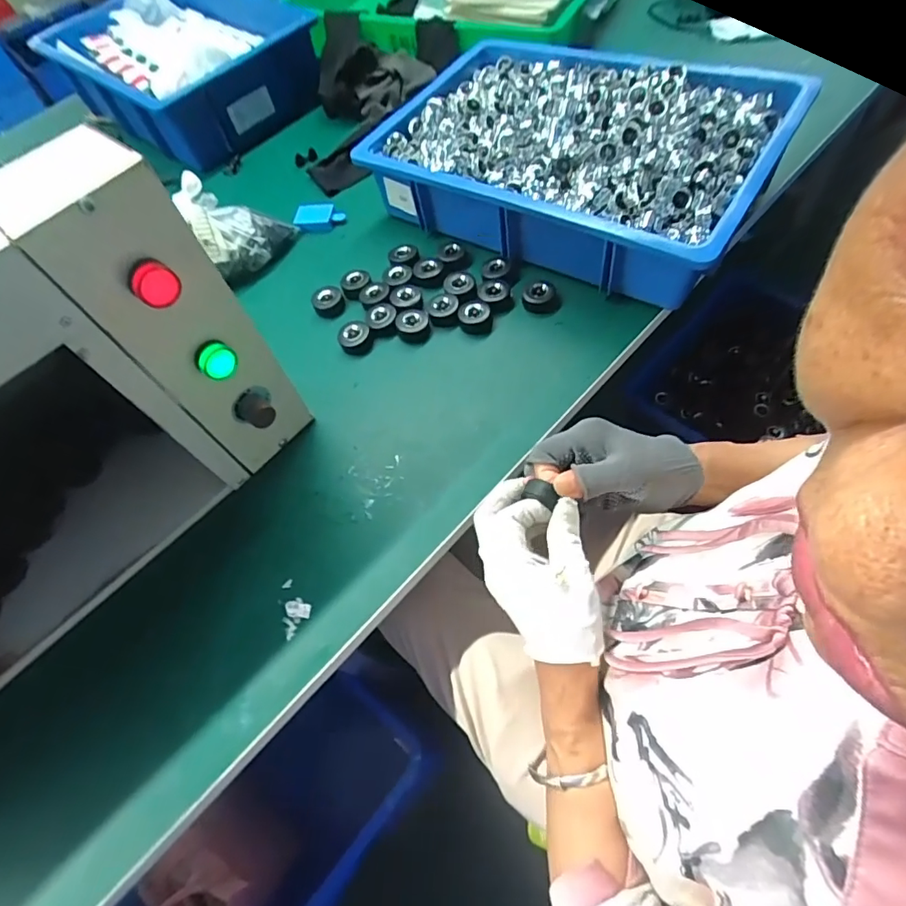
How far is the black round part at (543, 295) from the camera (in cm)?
57.3
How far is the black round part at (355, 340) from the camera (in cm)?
57.8
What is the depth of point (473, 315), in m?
0.562
